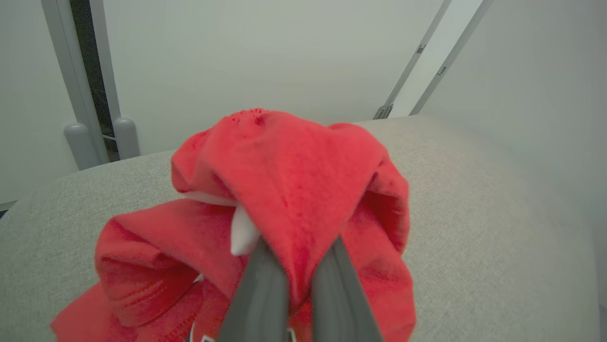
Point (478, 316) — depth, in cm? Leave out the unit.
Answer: 23.3
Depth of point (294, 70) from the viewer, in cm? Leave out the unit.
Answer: 63.5
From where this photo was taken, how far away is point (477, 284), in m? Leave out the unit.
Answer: 0.263
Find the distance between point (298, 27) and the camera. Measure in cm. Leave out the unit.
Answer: 55.1
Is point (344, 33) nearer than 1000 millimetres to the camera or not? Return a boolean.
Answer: True
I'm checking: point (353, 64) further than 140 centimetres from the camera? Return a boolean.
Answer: False
